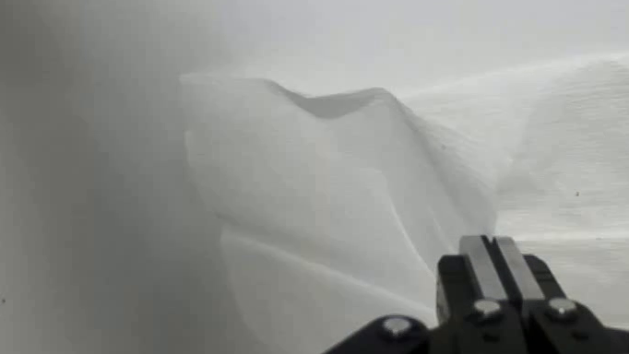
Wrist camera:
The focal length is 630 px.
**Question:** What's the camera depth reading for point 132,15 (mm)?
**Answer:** 298 millimeters

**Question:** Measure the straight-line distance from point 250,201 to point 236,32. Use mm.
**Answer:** 82 millimeters

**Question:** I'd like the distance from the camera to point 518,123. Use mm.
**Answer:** 243 millimeters

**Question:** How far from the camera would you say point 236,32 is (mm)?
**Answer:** 280 millimeters

